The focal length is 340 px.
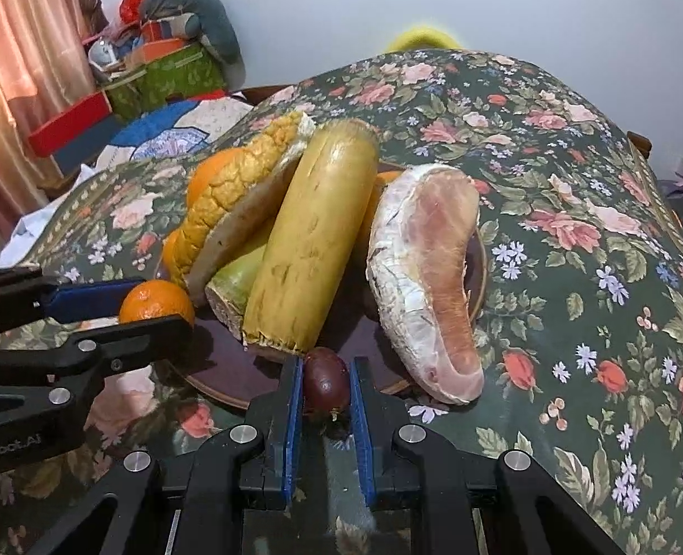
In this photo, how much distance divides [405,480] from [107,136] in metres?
1.213

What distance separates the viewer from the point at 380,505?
64 mm

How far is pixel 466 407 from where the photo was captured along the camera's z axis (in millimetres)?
130

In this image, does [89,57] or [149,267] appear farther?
[89,57]

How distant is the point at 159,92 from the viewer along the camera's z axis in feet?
3.880

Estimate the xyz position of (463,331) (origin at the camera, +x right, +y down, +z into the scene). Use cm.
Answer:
(4.9, 2.1, 13.0)

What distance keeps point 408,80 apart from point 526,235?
37.1 centimetres

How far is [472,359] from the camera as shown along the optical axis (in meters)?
0.127

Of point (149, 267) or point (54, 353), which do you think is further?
point (149, 267)

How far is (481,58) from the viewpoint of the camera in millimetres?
461

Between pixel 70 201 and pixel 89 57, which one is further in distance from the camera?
pixel 89 57

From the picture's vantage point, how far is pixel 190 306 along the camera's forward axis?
0.474 ft

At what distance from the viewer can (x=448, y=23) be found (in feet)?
3.285

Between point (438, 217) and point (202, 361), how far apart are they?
12.7 cm

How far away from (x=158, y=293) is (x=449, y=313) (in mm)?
122

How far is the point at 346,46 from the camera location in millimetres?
1221

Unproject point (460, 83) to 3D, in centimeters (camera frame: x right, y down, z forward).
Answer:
(17.6, -28.2, 42.5)
